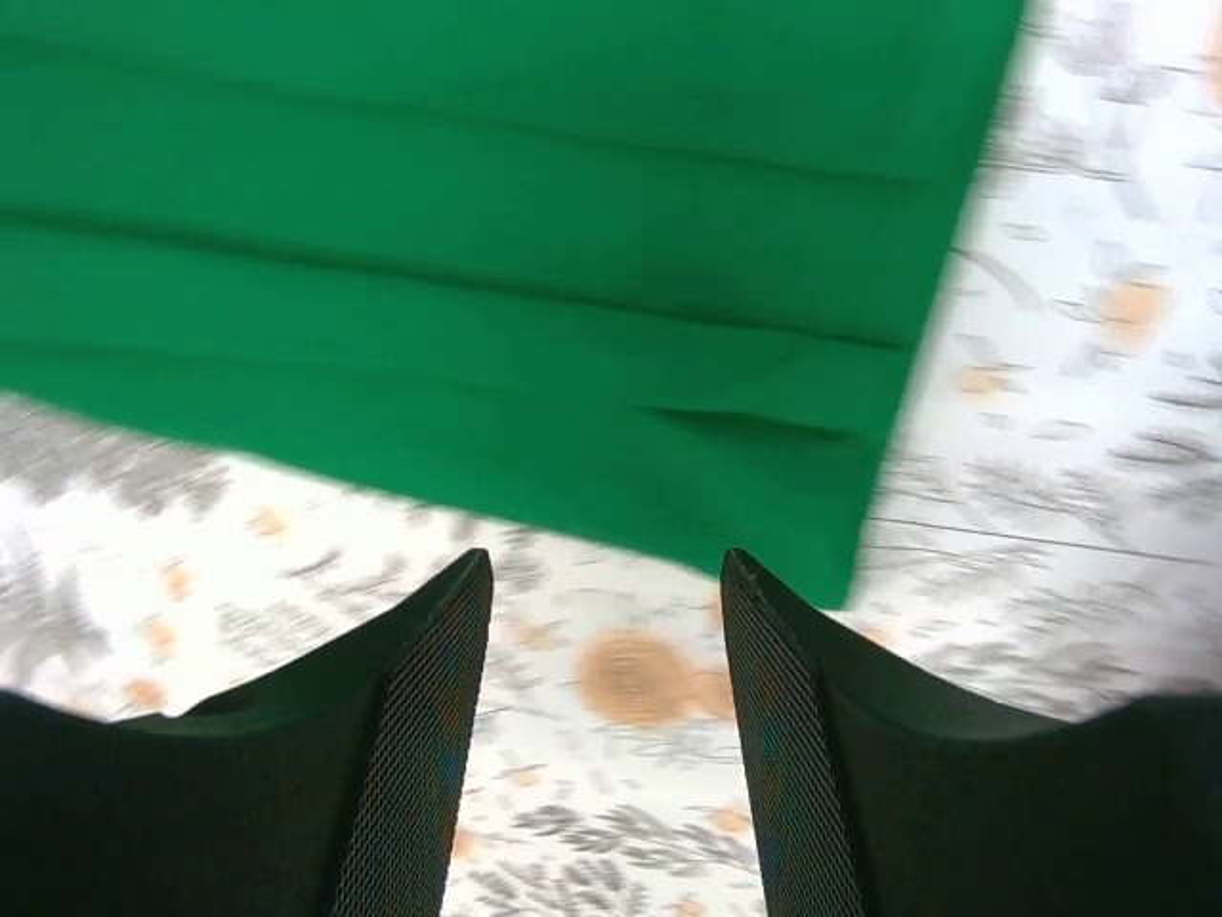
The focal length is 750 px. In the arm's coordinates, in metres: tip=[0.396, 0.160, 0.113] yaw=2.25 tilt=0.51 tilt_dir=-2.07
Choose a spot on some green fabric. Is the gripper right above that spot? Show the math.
Green fabric: pixel (583, 268)
Spot straight below the gripper: (673, 410)
Error right in the picture ≈ -0.029 m
Error up in the picture ≈ 0.044 m
Picture right, in the arm's axes = (cos(yaw), sin(yaw)) = (cos(2.25), sin(2.25)) = (-0.628, 0.778)
Picture up, in the arm's axes = (-sin(yaw), cos(yaw)) = (-0.778, -0.628)
Move = error right × picture right + error up × picture up = -0.029 × (-0.628, 0.778) + 0.044 × (-0.778, -0.628) = (-0.016, -0.050) m
Goal = tip + move = (0.396, 0.160) + (-0.016, -0.050) = (0.380, 0.110) m
Distance to move = √((-0.016)² + (-0.050)²) = 0.052 m
Lined up (within 0.02 m)? 0.052 ≥ 0.02, so no
